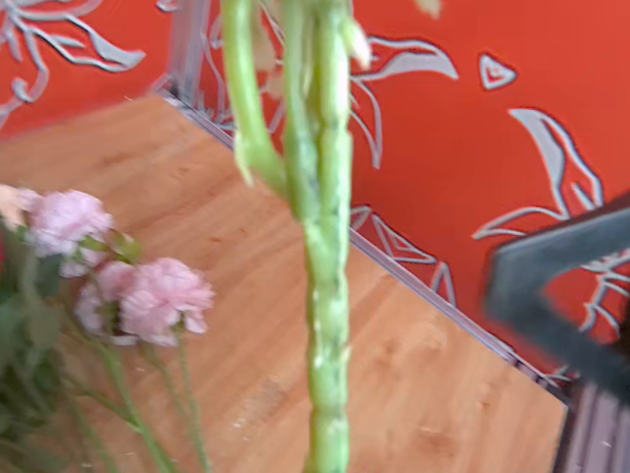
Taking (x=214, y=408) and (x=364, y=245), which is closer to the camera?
(x=214, y=408)

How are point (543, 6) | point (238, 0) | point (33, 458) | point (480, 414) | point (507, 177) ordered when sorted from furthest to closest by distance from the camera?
point (507, 177)
point (480, 414)
point (543, 6)
point (33, 458)
point (238, 0)

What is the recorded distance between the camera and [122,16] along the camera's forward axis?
2.192 feet

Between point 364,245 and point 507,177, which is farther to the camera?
point 364,245

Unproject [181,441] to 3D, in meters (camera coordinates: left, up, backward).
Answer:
(0.115, -0.165, -0.430)

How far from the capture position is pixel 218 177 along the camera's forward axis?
2.226ft

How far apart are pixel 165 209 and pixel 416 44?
357mm

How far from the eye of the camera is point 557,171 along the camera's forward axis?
21.82 inches

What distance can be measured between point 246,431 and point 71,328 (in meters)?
0.186

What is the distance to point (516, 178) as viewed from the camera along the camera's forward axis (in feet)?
1.915

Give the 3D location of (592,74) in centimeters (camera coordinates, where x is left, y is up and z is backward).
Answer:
(-28.4, 15.5, -49.3)

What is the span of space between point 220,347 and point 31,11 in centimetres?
42.0

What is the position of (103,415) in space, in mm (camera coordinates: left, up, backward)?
(180, -142, -427)

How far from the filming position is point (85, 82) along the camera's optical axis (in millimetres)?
680

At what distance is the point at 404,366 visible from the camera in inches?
21.83

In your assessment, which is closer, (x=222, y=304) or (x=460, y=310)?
(x=222, y=304)

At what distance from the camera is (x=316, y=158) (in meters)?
0.067

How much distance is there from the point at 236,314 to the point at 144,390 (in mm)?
121

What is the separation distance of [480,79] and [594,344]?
19.39 inches

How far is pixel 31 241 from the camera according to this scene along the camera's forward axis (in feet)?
1.332

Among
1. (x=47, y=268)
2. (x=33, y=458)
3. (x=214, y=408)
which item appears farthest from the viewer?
(x=214, y=408)

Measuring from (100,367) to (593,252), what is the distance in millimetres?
442

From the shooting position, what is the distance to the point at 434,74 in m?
0.588
